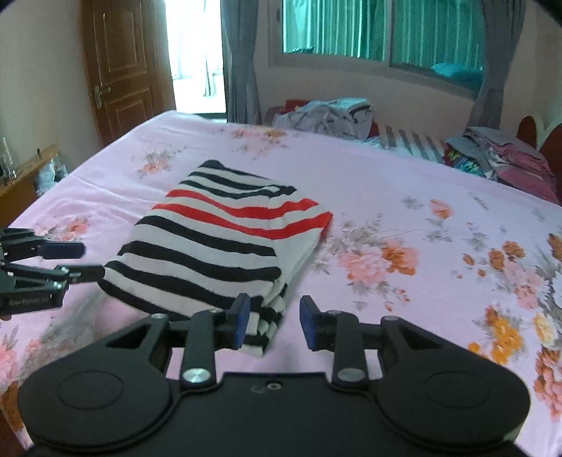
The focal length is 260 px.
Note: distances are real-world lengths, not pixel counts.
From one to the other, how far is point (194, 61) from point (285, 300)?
4.074 m

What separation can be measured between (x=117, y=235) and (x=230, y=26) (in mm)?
1884

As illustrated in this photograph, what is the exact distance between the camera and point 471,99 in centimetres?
133.2

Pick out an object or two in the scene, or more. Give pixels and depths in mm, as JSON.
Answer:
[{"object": "folded striped sweater", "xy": [225, 246], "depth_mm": 292}, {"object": "pink floral bedsheet", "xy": [404, 197], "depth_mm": 445}]

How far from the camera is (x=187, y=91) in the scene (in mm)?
3289

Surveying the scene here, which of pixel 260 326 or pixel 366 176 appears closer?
pixel 260 326

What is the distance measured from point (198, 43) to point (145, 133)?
3.469 m

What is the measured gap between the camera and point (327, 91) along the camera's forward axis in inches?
66.00

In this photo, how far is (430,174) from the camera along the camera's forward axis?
0.515m

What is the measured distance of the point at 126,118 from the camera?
1.819 m

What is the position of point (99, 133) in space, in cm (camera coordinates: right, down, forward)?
(-148.6, -89.0, 167.7)

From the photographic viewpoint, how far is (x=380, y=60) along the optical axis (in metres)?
1.491

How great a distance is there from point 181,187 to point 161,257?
146mm

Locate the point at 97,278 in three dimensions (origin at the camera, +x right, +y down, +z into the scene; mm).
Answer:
(-174, 37, 207)

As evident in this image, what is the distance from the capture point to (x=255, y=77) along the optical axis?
5.775 ft

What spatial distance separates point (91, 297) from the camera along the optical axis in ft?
0.904

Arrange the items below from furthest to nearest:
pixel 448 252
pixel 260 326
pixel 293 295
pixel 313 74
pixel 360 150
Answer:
pixel 313 74 > pixel 360 150 > pixel 448 252 > pixel 293 295 > pixel 260 326

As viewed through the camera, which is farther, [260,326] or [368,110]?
[368,110]
